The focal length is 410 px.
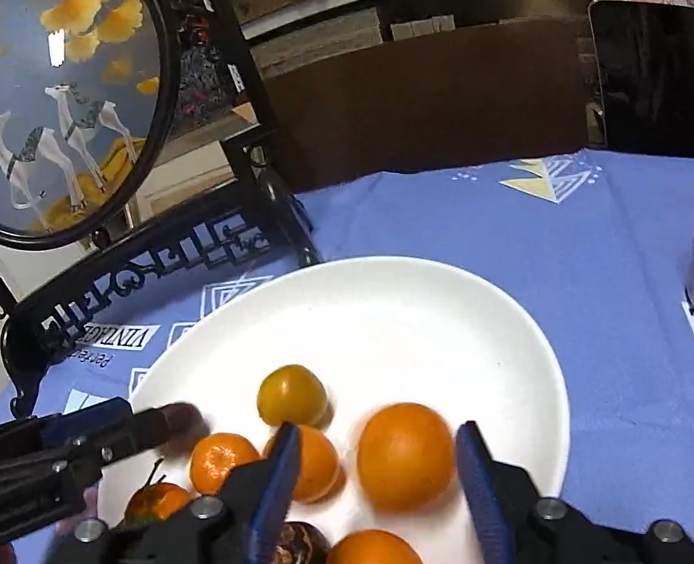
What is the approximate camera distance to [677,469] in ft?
0.408

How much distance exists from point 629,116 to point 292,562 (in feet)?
3.069

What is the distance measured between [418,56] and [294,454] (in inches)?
38.11

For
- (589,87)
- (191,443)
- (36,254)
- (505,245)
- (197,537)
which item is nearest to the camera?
(197,537)

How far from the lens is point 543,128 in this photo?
830 mm

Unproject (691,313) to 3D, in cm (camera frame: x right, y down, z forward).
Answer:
(21.5, 1.3, 18.9)

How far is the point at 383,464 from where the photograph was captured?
13.1 cm

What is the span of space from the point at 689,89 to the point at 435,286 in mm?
824

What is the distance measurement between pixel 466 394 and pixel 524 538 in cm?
14.1

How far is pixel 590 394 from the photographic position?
177mm

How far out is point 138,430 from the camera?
166 mm

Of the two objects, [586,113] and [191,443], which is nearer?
[191,443]

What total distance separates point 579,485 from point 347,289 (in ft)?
0.624

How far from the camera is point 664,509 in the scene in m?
0.114

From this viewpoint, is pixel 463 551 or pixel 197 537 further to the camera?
pixel 463 551

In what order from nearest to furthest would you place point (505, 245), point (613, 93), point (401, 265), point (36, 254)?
point (401, 265), point (505, 245), point (613, 93), point (36, 254)

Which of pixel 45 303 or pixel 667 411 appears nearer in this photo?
pixel 667 411

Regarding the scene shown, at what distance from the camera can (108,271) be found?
1.206ft

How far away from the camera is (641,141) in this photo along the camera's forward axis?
675mm

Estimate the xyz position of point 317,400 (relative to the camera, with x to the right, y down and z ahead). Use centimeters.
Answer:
(-1.5, 6.0, 20.2)

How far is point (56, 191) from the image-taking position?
31.8 centimetres

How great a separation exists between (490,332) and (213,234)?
279mm

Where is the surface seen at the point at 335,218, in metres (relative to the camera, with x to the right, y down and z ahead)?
(-0.012, -0.068, 0.432)
